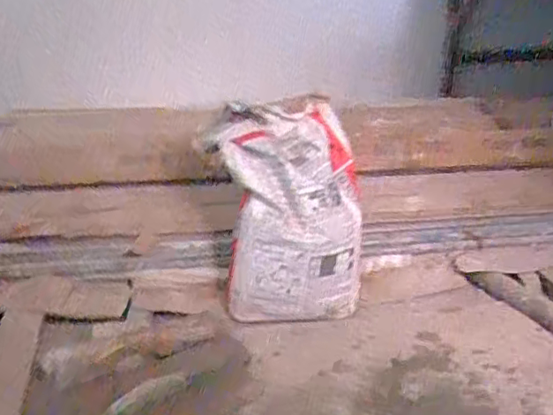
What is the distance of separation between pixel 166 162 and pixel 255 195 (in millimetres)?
357

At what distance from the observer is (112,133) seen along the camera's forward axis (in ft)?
4.184

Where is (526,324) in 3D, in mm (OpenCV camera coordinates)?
(449, 210, 1050)

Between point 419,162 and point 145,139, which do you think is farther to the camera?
point 419,162

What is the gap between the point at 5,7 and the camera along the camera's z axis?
51.03 inches

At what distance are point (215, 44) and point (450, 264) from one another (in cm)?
63.5

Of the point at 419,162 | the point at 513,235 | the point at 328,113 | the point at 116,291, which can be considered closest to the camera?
the point at 328,113

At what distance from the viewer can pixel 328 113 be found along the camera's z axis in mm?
944

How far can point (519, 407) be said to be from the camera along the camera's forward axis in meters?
0.877

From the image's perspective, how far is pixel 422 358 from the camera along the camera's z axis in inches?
37.91

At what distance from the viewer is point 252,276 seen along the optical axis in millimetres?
1020

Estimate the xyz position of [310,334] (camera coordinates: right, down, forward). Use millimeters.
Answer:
(60, 227, 1054)

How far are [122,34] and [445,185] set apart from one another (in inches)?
30.37

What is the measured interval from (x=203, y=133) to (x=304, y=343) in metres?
0.419

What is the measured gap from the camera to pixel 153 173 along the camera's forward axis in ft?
4.200

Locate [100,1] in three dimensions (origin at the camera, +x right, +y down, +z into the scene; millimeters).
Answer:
(-354, -413, 1186)

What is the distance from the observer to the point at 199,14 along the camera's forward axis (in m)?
1.044

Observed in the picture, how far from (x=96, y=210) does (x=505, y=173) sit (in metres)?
0.902

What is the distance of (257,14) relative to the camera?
929 mm

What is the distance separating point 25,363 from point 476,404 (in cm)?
73.5

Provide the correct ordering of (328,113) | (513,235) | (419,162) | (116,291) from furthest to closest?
(419,162) > (513,235) > (116,291) > (328,113)

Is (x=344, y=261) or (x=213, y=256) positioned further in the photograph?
(x=213, y=256)
